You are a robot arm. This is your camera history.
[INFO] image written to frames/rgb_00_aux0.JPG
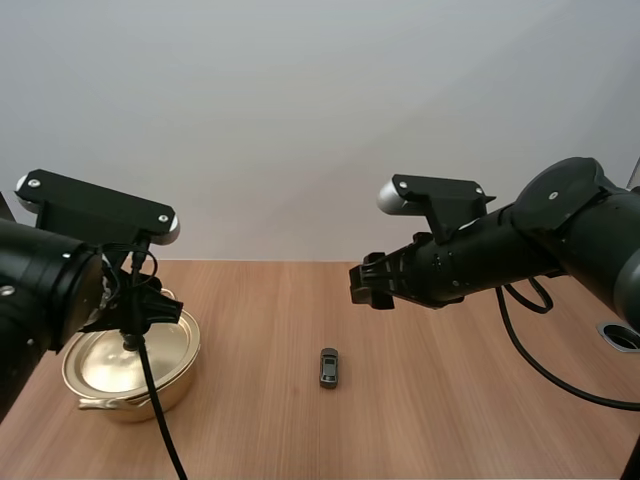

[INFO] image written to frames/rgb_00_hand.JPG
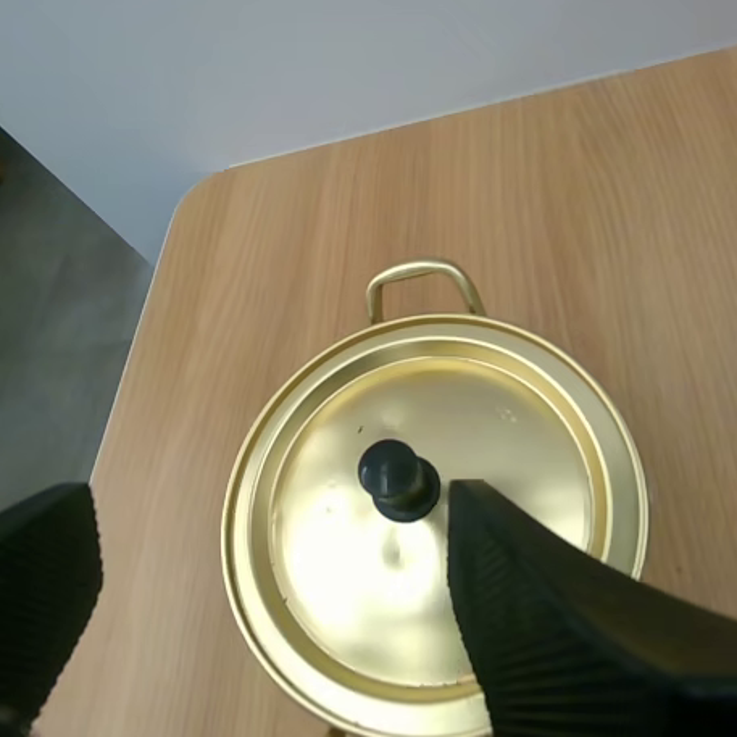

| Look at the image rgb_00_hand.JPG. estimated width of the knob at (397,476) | 1.3 inches. |
